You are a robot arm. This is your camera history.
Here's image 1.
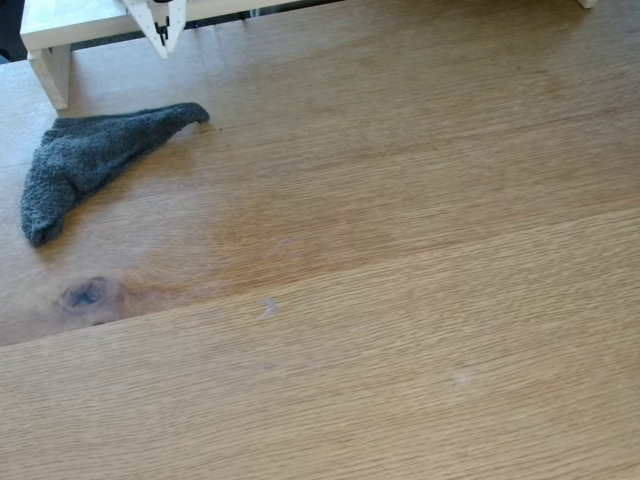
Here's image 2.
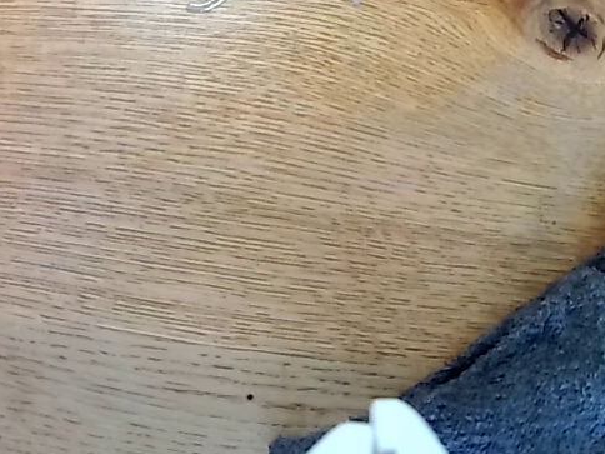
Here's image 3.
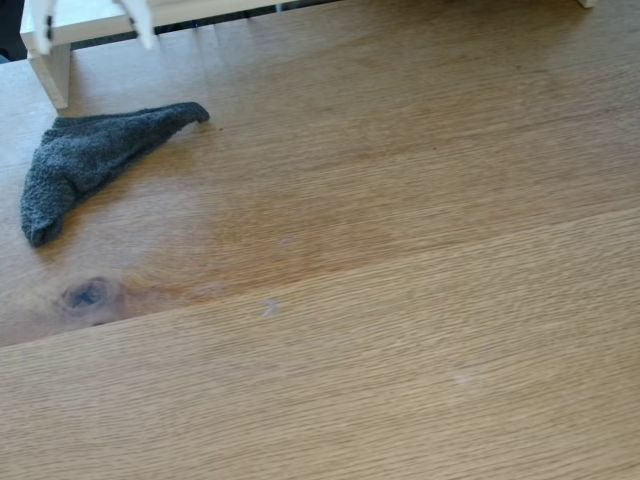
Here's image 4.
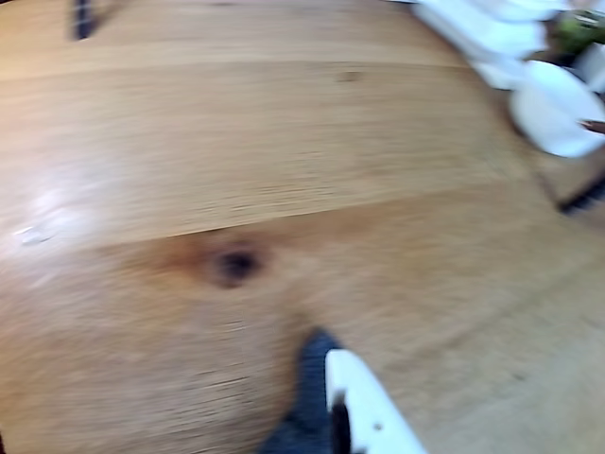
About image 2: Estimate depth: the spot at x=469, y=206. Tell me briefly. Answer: Somewhere near 9.1 cm.
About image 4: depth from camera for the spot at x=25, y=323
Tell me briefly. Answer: Around 10.6 cm.
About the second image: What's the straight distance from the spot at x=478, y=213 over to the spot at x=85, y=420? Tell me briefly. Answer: About 12.9 cm.
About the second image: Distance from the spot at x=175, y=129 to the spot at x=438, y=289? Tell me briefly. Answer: ~9.3 cm
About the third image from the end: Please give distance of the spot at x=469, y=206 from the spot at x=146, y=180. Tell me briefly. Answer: 9.8 cm or so.
